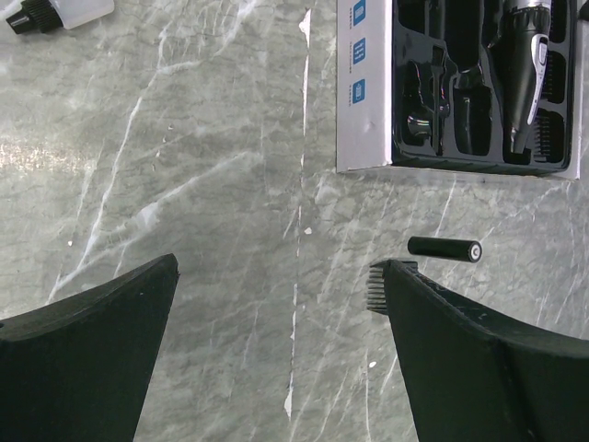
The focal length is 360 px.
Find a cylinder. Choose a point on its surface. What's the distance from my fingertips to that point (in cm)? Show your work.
Where the fingertips would meet: pixel (278, 266), depth ≈ 14.9 cm
Cylinder: pixel (444, 249), depth ≈ 30.8 cm
Ahead = object depth - fingertip depth = 30.8 - 14.9 = 15.9 cm
Right of the fingertips ≈ 13.6 cm
Down from the fingertips ≈ 0.4 cm
Total distance = √(ahead² + right² + down²) = √(15.9² + 13.6² + 0.4²) = 20.9 cm
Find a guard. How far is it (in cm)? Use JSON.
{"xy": [375, 285], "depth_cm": 32.5}
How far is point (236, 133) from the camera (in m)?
0.259
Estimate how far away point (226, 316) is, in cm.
26.1
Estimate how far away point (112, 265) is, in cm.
22.4
